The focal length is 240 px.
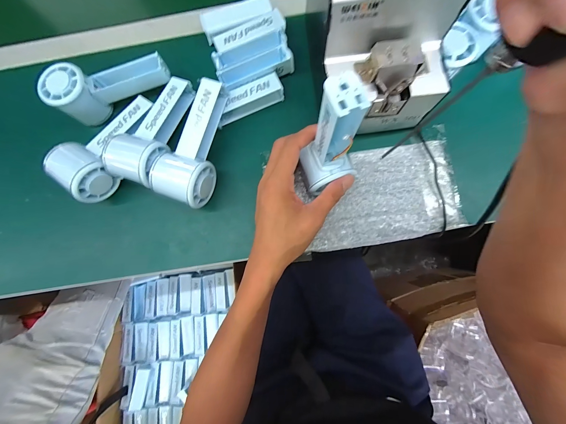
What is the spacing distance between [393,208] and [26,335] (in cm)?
77.6

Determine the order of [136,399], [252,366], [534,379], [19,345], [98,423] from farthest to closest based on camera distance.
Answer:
[136,399], [98,423], [19,345], [252,366], [534,379]

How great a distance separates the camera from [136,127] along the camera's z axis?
0.31 meters

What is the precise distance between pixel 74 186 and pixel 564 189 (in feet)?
1.38

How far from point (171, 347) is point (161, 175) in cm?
59.4

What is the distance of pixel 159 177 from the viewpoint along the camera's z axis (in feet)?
0.91

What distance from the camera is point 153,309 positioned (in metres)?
0.68

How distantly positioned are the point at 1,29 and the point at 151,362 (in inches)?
59.14

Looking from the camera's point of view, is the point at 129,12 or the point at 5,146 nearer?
the point at 5,146

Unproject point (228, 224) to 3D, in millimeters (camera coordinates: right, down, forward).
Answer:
(-72, 16, 320)

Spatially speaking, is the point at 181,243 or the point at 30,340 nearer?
the point at 181,243

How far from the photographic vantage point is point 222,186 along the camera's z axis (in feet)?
1.06

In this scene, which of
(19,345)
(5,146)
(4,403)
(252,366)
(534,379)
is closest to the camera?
(534,379)

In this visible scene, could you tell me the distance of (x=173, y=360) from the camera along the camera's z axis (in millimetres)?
669

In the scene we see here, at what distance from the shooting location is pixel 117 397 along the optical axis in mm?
628

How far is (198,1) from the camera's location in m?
1.01

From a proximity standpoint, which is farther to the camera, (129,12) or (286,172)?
(129,12)

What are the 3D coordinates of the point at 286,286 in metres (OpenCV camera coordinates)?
(0.007, 0.136, 0.443)

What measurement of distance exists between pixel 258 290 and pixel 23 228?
351 mm

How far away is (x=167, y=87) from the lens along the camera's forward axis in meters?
0.33

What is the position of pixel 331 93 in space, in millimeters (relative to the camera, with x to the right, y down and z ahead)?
(35, -86, 175)

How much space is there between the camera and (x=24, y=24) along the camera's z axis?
109.4cm

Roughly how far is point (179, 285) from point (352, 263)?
0.51 m
